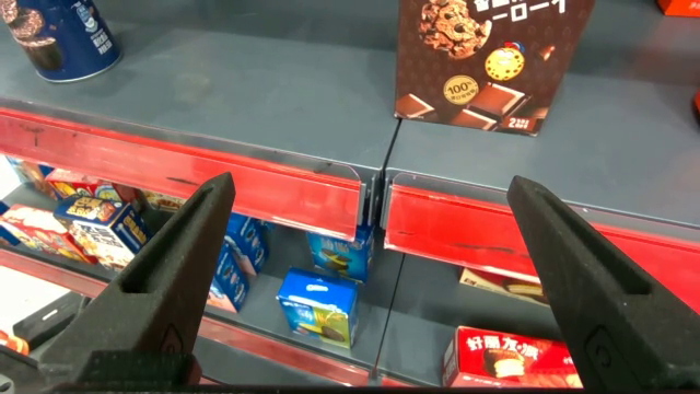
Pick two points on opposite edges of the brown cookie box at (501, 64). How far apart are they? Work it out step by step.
True size: about 9.2 cm
Edges: (398, 60), (566, 68)
Size in the image = sqrt((566 - 398)^2 + (68 - 60)^2) = 168 px
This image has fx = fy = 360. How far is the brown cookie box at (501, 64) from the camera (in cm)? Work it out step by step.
Depth = focal length * true size / size in the image = 360 * 9.2 / 168 = 19.7 cm
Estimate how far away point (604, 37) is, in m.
0.296
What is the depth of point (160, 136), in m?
0.258
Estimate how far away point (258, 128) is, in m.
0.249
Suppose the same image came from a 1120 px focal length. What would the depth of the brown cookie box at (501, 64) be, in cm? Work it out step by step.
Depth = focal length * true size / size in the image = 1120 * 9.2 / 168 = 61.3 cm
